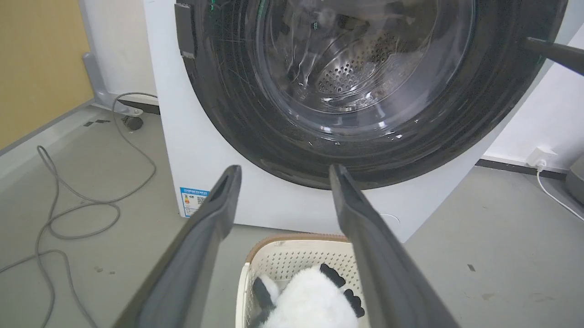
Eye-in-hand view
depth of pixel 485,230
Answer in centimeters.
I'd estimate 74.6 cm.

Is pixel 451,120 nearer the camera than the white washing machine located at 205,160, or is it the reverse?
Pixel 451,120 is closer.

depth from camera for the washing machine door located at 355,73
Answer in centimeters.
Roughly 38.6 cm from the viewpoint.

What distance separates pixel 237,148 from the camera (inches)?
Approximately 15.3 in.

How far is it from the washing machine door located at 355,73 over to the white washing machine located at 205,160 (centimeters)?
About 32.4 cm apart.

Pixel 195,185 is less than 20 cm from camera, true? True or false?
false

